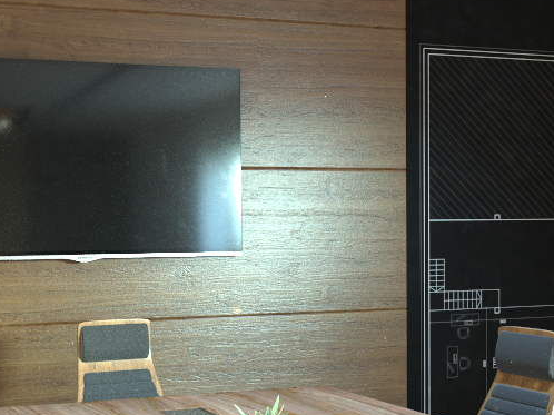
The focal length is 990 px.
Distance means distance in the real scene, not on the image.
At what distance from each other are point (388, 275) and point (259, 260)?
949 mm

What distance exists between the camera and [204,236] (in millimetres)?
6083

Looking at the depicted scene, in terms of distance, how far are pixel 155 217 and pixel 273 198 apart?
32.6 inches

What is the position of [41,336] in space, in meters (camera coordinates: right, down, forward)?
(-1.39, 0.76, 5.70)

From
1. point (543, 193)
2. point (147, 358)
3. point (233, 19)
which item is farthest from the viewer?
point (543, 193)

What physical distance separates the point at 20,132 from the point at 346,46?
7.37ft

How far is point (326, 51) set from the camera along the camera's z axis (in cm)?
655

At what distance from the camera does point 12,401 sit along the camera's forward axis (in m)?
5.61

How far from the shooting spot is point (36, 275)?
18.7 ft

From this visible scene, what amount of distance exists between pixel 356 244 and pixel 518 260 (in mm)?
1381

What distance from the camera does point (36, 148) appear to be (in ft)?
18.6

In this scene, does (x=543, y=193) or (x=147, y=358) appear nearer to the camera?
(x=147, y=358)

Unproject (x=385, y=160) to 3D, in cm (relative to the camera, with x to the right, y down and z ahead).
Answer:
(72, -31, 671)

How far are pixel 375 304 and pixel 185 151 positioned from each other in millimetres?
1678

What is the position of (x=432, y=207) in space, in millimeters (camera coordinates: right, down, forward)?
(1065, 6, 6970)

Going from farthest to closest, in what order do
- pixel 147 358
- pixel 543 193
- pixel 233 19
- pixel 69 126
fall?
pixel 543 193 > pixel 233 19 > pixel 69 126 > pixel 147 358

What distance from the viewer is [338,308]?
6531 mm

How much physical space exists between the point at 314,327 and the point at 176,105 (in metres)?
1.70

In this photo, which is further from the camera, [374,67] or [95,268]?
[374,67]

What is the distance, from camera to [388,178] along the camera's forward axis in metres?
6.72

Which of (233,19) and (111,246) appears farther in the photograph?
(233,19)

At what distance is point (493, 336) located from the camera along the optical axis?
23.5 ft

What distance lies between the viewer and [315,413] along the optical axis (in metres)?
4.08
